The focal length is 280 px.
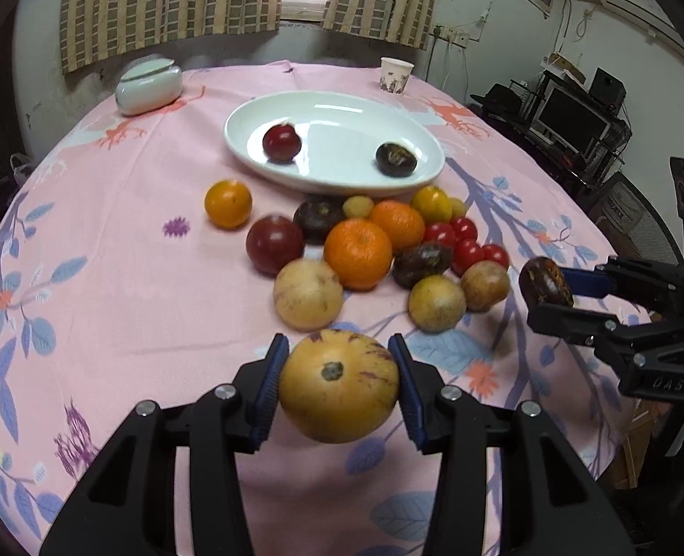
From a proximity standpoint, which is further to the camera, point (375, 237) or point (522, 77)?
point (522, 77)

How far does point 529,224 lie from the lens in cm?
29.5

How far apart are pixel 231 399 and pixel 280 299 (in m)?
0.08

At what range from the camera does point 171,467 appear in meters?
0.06

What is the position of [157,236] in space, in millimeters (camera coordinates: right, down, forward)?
(-150, -33, 188)

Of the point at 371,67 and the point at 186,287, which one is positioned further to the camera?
the point at 371,67

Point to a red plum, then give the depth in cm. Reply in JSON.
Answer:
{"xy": [282, 143], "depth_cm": 24.1}

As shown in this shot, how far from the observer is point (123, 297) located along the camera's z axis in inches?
5.93

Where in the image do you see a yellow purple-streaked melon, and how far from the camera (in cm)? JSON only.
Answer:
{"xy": [340, 386], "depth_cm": 8.6}

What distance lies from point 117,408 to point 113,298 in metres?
0.08

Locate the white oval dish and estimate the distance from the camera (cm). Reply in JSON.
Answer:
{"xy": [337, 113], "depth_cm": 35.3}

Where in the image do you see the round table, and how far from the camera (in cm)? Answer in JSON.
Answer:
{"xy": [112, 262], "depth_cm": 16.3}

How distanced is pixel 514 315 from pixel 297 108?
0.37 m

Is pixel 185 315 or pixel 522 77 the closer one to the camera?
pixel 185 315

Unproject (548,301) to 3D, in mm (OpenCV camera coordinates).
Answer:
(110, 13, 118)

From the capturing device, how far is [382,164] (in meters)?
0.27

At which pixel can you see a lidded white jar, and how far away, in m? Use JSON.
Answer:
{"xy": [148, 86], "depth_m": 0.299}

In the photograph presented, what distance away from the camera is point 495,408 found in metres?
0.07

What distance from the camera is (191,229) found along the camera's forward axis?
200mm

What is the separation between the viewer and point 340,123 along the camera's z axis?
345mm

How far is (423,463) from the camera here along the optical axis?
0.409 feet

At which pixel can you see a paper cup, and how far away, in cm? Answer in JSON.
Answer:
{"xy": [396, 75], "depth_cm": 46.3}

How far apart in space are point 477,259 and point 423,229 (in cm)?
5.2
